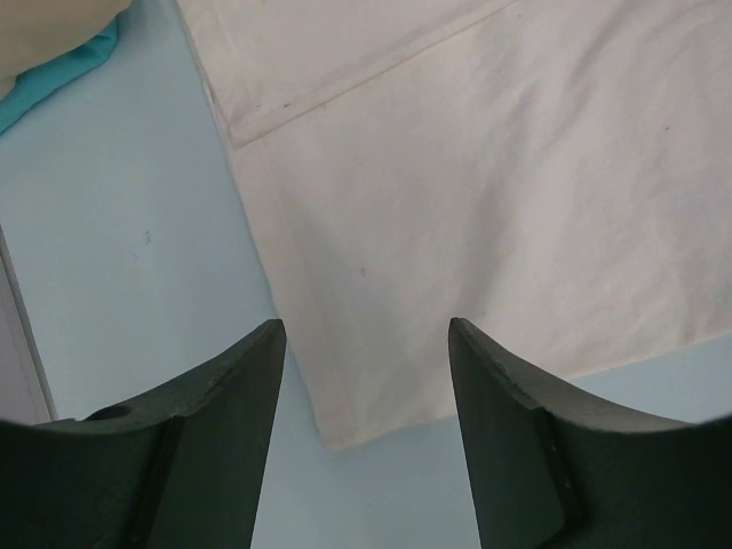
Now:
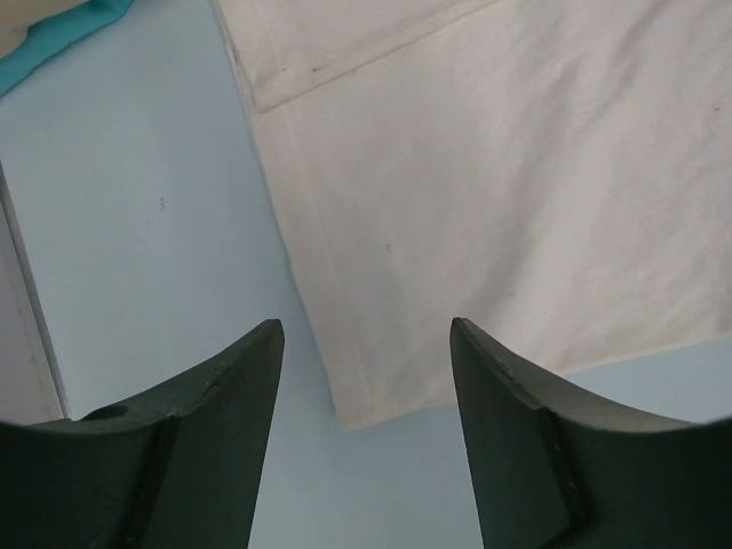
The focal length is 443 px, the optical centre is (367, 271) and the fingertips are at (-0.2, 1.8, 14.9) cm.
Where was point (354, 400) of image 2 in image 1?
[337, 421]
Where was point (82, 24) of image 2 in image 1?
[67, 70]
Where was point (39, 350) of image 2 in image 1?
[34, 380]
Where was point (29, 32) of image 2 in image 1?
[17, 80]
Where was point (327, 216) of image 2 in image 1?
[304, 243]
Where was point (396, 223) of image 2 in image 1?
[370, 248]
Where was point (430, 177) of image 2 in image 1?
[401, 202]
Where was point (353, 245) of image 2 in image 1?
[330, 270]
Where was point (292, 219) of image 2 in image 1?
[270, 246]
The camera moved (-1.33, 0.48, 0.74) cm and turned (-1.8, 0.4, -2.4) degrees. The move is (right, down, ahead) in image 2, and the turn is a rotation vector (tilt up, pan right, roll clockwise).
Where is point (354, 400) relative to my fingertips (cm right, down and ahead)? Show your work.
Match in image 1: (337, 421)
Lens distortion: small
Without the rotation = (337, 421) rotated by (1.8, -0.4, 2.4) degrees = (328, 404)
Shift in x = 328 − 354 = -26 px
Pixels from centre = 328 − 367 = -39 px
Depth = (focal length × move right − pixels from centre × move ahead) ÷ shift = (443 × (-1.33) − (-39) × 0.74) ÷ (-26) = (-589.19 − (-28.86)) ÷ (-26) = -560.33 ÷ (-26) = 21.6 cm
Right of the camera = (x − centre x) × depth ÷ focal length = (354 − 367) × 21.6 ÷ 443 = -0.6 cm
Down from the camera = (y − centre y) × depth ÷ focal length = (400 − 271) × 21.6 ÷ 443 = 6.3 cm
Offset = (right, down, depth) − fingertips = (-0.6, 6.3, 21.6) − (-0.2, 1.8, 14.9) = (-0.4, 4.5, 6.7) cm
Would the fingertips close on that exact spot? no
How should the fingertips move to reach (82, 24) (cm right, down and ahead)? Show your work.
Match in image 1: (67, 70)
Lens distortion: small
Without the rotation = (67, 70) rotated by (1.8, -0.4, 2.4) degrees = (67, 39)
Shift in x = 67 − 82 = -15 px
Pixels from centre = 67 − 367 = -300 px
Depth = (focal length × move right − pixels from centre × move ahead) ÷ shift = (443 × (-1.33) − (-300) × 0.74) ÷ (-15) = (-589.19 − (-222)) ÷ (-15) = -367.19 ÷ (-15) = 24.5 cm
Right of the camera = (x − centre x) × depth ÷ focal length = (82 − 367) × 24.5 ÷ 443 = -15.8 cm
Down from the camera = (y − centre y) × depth ÷ focal length = (24 − 271) × 24.5 ÷ 443 = -13.7 cm
Offset = (right, down, depth) − fingertips = (-15.8, -13.7, 24.5) − (-0.2, 1.8, 14.9) = (-15.6, -15.5, 9.6) cm
Would the fingertips close on that exact spot? no
